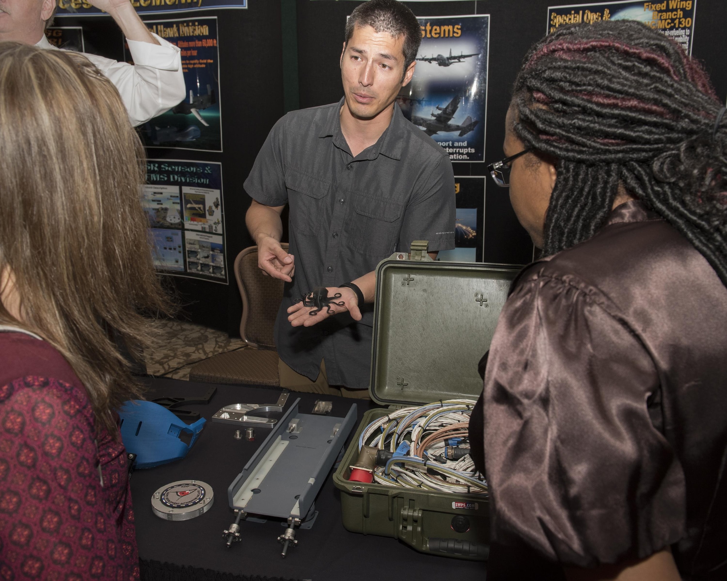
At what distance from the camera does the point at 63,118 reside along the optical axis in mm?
797

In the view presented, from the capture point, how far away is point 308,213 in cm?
236

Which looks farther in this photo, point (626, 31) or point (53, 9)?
point (53, 9)

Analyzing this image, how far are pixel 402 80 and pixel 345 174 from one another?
44 centimetres

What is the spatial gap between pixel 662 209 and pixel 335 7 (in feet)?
9.44

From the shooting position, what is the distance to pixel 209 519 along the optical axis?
1.37 metres

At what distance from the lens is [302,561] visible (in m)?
1.25

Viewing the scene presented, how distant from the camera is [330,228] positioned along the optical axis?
91.5 inches

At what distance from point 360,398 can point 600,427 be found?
1291mm

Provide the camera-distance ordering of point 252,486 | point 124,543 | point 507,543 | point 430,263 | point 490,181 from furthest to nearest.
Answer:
point 490,181
point 430,263
point 252,486
point 124,543
point 507,543

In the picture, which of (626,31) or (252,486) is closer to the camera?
(626,31)

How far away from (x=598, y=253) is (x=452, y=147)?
2.56 metres

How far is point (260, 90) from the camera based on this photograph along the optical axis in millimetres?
3676

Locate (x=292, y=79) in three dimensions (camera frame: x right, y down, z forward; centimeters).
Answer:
(-44, -130, 349)

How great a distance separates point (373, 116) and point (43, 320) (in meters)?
1.71

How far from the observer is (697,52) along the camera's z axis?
2.78m

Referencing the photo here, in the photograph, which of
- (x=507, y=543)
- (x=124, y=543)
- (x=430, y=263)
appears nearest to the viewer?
(x=507, y=543)

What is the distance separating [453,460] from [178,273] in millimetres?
3308

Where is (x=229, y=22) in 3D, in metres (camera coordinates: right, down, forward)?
(-0.86, -1.72, 3.63)

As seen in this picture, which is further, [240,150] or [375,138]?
[240,150]

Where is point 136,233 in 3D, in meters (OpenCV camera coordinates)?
(-0.40, -0.10, 0.99)

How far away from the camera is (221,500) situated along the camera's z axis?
1.43 m

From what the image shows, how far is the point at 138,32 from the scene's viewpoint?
248 centimetres
